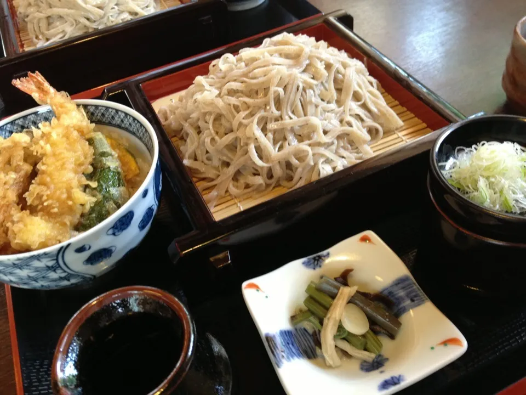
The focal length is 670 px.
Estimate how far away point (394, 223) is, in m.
0.425
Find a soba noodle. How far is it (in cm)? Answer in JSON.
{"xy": [276, 117], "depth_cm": 46.2}
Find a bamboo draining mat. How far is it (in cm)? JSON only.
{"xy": [379, 147], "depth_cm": 47.8}
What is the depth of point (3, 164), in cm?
37.9
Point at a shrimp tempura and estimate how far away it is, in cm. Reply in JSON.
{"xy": [54, 170], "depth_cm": 36.8}
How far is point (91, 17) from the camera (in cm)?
63.6
